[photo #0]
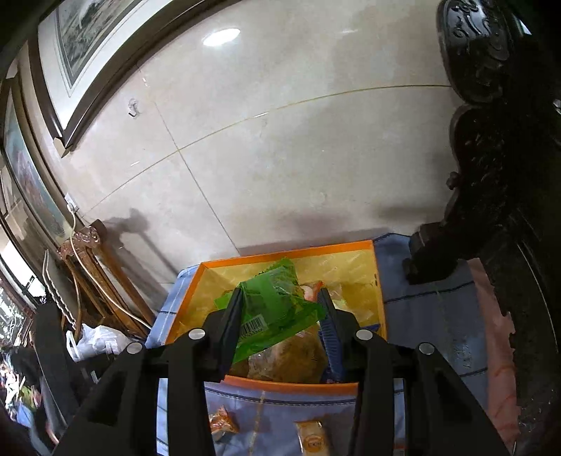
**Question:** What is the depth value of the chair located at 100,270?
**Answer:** About 546 mm from the camera.

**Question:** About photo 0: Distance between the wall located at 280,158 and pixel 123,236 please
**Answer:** My estimate is 605 mm.

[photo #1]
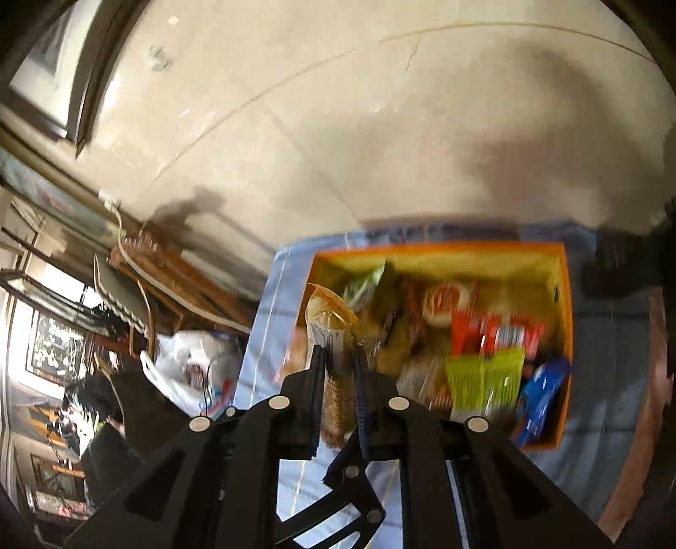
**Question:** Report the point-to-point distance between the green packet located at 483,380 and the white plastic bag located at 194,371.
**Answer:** They're about 902 mm apart.

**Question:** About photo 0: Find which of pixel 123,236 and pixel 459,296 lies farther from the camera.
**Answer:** Looks like pixel 123,236.

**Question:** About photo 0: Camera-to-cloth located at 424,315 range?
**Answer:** Approximately 294 mm.

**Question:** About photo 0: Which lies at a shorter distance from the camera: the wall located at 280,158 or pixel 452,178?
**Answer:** Pixel 452,178.

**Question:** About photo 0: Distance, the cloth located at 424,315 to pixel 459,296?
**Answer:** 81 mm

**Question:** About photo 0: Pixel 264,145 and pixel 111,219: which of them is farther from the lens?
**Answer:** It's pixel 111,219.

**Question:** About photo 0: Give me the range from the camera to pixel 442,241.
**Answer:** Roughly 271 mm from the viewpoint.

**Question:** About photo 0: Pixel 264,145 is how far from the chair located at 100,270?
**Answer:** 686 mm or so.

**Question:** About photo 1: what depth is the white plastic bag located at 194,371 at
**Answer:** 796 mm.

